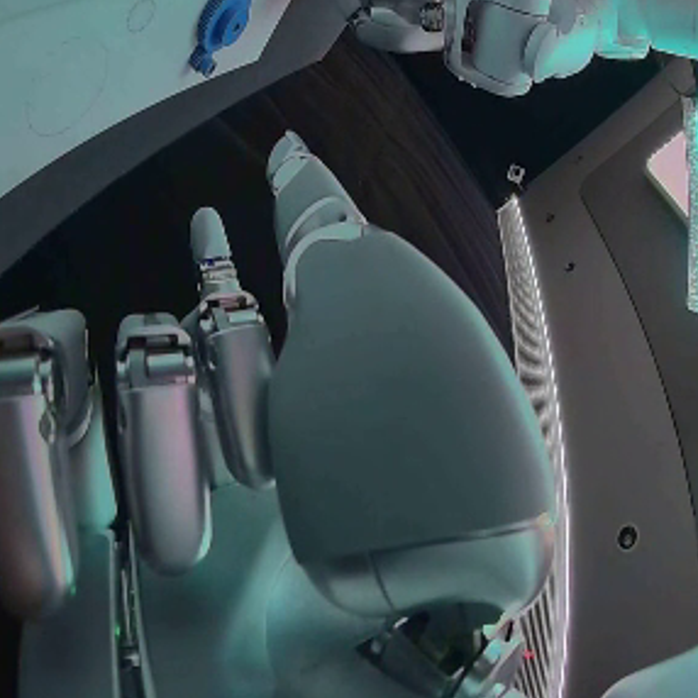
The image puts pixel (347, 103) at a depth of 1.44 m.
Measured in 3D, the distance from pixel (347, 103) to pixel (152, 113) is 1.44 m.
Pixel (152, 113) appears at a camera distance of 0.25 m.
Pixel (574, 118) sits 2.29 m from the camera.
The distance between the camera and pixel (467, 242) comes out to 1.93 m.
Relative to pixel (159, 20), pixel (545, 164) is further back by 2.38 m.
